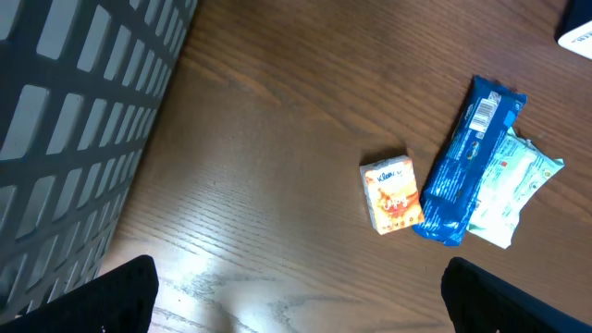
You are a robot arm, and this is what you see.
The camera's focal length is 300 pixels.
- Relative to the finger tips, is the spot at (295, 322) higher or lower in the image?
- Lower
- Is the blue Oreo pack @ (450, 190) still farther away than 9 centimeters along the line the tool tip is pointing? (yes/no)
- Yes
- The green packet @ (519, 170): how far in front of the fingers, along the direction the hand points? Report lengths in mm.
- 220 millimeters
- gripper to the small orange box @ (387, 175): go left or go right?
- Right
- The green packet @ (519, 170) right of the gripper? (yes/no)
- Yes
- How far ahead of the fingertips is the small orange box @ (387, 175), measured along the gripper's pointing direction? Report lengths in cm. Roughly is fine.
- 21 centimeters
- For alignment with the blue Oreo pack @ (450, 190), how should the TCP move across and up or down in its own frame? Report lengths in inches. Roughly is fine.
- Right: 7 inches; down: 4 inches
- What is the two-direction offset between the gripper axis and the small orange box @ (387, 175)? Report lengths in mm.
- Right: 92 millimeters; down: 72 millimeters
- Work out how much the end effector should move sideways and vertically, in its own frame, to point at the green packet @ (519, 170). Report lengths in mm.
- Right: 242 millimeters; down: 74 millimeters
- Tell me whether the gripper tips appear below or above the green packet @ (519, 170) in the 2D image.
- Below
